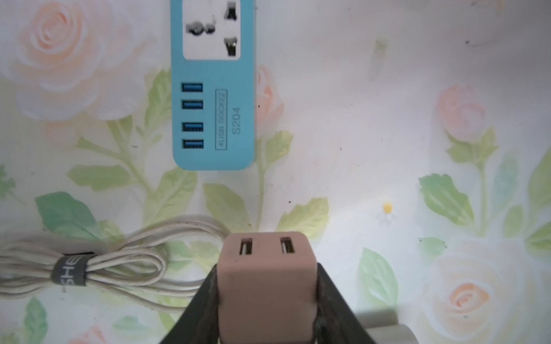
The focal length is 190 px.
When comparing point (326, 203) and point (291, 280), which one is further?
point (326, 203)

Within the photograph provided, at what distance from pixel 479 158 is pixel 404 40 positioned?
0.343ft

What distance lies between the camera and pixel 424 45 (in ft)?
0.490

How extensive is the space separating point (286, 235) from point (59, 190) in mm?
175

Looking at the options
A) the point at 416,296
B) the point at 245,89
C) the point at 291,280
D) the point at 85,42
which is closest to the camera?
the point at 291,280

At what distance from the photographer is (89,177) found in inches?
5.58

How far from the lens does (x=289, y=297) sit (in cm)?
7.7

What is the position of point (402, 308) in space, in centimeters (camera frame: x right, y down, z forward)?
(10.2, 10.2, 16.2)

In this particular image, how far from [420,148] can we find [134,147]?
0.720 feet

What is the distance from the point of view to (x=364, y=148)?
0.152 m

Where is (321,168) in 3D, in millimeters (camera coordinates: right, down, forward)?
(35, -3, 151)

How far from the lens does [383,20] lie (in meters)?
0.146

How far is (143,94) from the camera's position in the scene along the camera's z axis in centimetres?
14.0

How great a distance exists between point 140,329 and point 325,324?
15.6cm

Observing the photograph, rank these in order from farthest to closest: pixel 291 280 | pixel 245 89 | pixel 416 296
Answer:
pixel 416 296 > pixel 245 89 > pixel 291 280

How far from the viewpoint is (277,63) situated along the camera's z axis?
0.471 feet

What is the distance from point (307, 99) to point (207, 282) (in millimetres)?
127

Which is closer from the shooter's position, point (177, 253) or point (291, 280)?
point (291, 280)

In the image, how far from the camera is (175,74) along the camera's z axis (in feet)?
0.366

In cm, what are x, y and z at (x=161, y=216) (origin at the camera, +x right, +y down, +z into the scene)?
(-8.8, 3.2, 14.7)

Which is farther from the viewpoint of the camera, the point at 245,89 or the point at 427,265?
the point at 427,265

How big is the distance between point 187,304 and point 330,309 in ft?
0.432

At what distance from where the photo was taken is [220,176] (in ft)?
0.482
